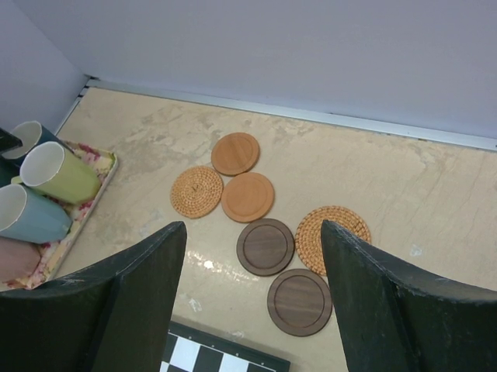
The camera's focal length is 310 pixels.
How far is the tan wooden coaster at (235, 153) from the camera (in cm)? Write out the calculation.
Physical span ≈ 9.0 cm
Edges: (211, 161), (258, 146)
Span in pixels = √((258 - 211)² + (161 - 146)²) = 49 px
Depth = focal length × physical span / span in pixels = 310 × 9.0 / 49 = 56.9 cm
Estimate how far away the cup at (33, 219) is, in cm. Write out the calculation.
Physical span ≈ 8.2 cm
Edges: (29, 241), (38, 194)
Span in pixels = √((38 - 29)² + (241 - 194)²) = 48 px
Depth = focal length × physical span / span in pixels = 310 × 8.2 / 48 = 53.0 cm
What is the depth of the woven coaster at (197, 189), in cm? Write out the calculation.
Physical span ≈ 9.6 cm
Edges: (177, 211), (216, 172)
Span in pixels = √((216 - 177)² + (211 - 172)²) = 55 px
Depth = focal length × physical span / span in pixels = 310 × 9.6 / 55 = 54.1 cm
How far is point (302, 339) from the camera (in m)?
0.406
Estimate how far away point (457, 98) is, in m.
0.435
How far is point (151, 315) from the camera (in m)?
0.100
